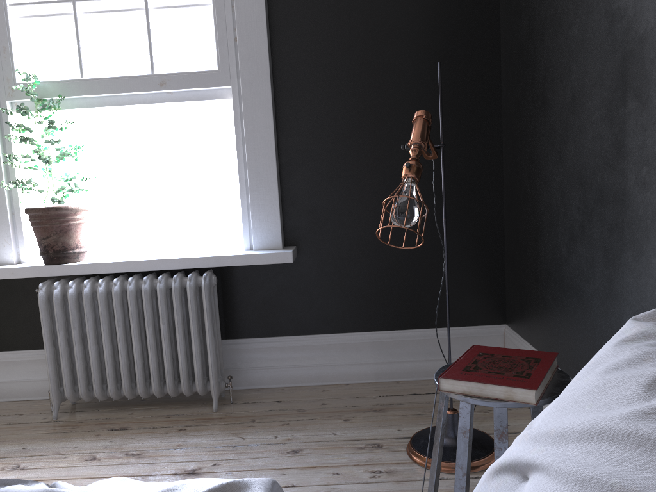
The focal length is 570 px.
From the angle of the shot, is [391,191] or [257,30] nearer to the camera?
[257,30]

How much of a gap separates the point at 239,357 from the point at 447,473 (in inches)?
65.1

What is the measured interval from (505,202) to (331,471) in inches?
76.9

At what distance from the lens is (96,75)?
342 centimetres

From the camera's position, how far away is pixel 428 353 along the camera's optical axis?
12.0 ft

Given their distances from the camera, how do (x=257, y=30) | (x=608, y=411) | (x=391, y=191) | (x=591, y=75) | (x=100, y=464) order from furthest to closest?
(x=391, y=191) → (x=257, y=30) → (x=100, y=464) → (x=591, y=75) → (x=608, y=411)

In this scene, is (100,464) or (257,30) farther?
(257,30)

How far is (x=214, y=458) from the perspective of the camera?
109 inches

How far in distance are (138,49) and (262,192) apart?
113 centimetres

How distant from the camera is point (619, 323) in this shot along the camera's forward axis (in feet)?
7.04

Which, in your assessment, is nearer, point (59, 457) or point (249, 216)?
point (59, 457)

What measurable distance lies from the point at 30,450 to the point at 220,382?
3.44ft

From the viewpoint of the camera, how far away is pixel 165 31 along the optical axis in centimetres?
338

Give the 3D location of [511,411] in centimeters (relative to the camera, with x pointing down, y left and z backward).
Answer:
(84, -100, -310)

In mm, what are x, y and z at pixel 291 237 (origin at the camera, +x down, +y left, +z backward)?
(-123, 234, -3605)

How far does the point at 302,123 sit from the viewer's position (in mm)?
3512

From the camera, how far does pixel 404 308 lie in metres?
3.65

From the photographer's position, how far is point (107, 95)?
3445mm

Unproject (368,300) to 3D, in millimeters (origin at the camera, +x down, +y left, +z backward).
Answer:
(275, -261, -3648)

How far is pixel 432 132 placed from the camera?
351cm

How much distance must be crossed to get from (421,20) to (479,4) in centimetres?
36

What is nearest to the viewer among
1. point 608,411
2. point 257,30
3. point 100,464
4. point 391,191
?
point 608,411

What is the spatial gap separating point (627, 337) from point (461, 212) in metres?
2.65
